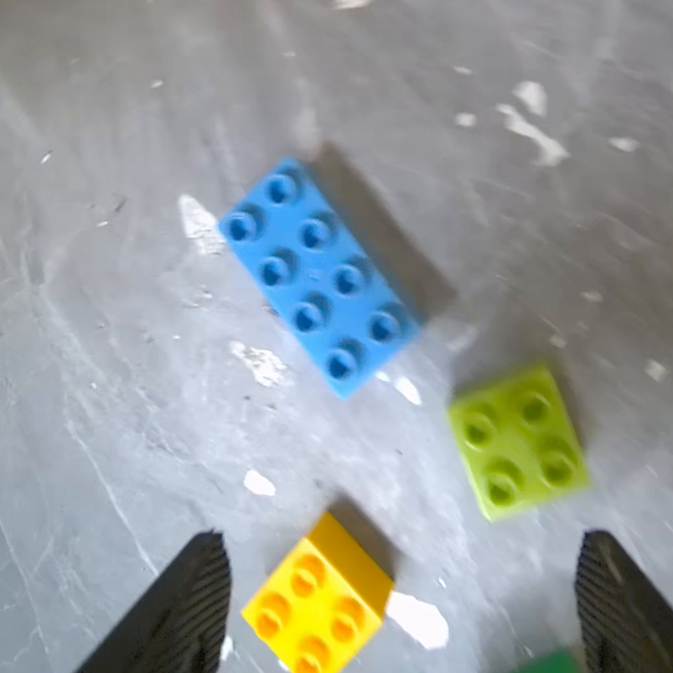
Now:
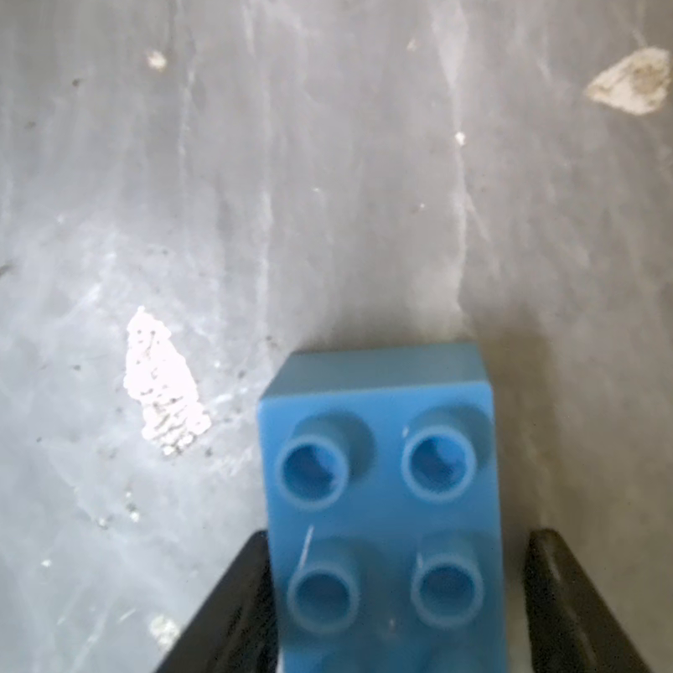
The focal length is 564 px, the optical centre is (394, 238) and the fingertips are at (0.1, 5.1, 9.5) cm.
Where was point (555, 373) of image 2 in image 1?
[371, 139]
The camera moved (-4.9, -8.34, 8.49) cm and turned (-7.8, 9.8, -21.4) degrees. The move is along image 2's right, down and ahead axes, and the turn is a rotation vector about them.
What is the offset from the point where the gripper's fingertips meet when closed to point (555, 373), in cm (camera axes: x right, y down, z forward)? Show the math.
Same point in image 1: (371, 139)
Lens distortion: small
Without the rotation = (371, 139) rotated by (7.8, -9.8, 21.4) degrees = (327, 37)
Shift in y = 37 − 373 = -336 px
Pixels from centre = 37 − 238 = -201 px
Depth = (focal length × move down − pixels from centre × move ahead) ÷ shift = (564 × (-8.34) − (-201) × 8.49) ÷ (-336) = (-4703.76 − (-1706.49)) ÷ (-336) = -2997.27 ÷ (-336) = 8.9 cm
Right of the camera = (x − centre x) × depth ÷ focal length = (555 − 394) × 8.9 ÷ 564 = 2.5 cm
Down from the camera = (y − centre y) × depth ÷ focal length = (373 − 238) × 8.9 ÷ 564 = 2.1 cm
Offset = (right, down, depth) − fingertips = (2.5, 2.1, 8.9) − (0.1, 5.1, 9.5) = (2.4, -3.0, -0.6) cm
Between the fingers? no
